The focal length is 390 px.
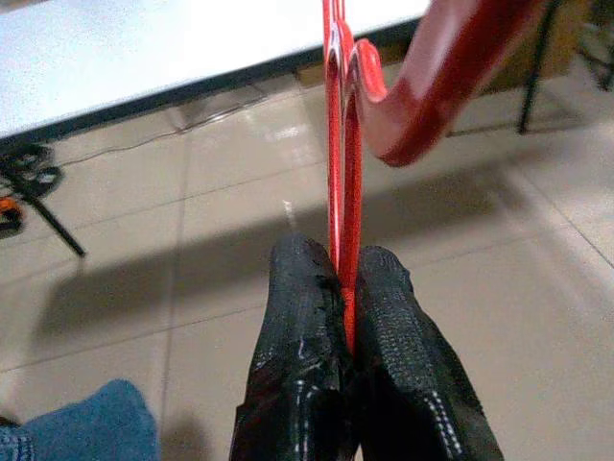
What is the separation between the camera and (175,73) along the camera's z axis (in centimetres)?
36.7

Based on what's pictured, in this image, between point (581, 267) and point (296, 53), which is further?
point (581, 267)

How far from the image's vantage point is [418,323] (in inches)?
2.54

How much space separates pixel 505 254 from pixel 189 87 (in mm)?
842

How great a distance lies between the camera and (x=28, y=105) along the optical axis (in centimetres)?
39.4

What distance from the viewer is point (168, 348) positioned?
96.7cm

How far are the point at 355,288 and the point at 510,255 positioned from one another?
975mm

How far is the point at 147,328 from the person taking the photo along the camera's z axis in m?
1.016

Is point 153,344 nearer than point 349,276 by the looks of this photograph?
No

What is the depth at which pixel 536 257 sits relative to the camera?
2.983 feet

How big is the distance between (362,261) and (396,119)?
0.032 meters

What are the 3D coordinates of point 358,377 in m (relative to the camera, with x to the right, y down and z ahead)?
(0.008, 0.025, 0.064)

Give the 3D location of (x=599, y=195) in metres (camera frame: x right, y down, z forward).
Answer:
(0.729, -0.080, 0.976)

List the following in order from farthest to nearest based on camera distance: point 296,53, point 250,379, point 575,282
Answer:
point 575,282 → point 296,53 → point 250,379

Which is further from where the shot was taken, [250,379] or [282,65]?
[282,65]

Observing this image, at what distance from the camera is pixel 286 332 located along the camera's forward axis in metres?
0.062

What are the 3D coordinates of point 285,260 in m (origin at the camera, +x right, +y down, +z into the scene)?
(-0.005, 0.007, 0.078)

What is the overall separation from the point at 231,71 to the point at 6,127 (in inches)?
8.69

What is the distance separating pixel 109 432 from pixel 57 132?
11.42 inches

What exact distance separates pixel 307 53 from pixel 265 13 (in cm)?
13.1

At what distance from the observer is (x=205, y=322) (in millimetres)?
990

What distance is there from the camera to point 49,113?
14.24 inches

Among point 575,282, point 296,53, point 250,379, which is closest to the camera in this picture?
point 250,379
